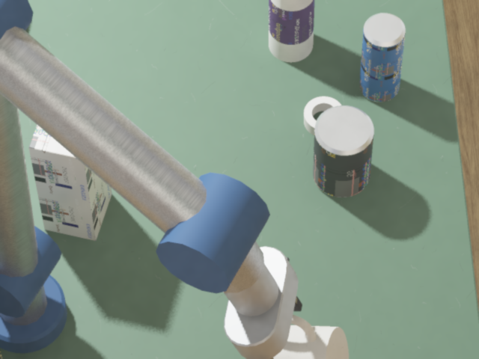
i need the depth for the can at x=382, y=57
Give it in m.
~2.47 m
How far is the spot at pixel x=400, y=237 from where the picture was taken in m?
~2.45 m
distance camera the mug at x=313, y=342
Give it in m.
~2.10 m
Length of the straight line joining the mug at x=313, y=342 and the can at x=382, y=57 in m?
~0.51 m
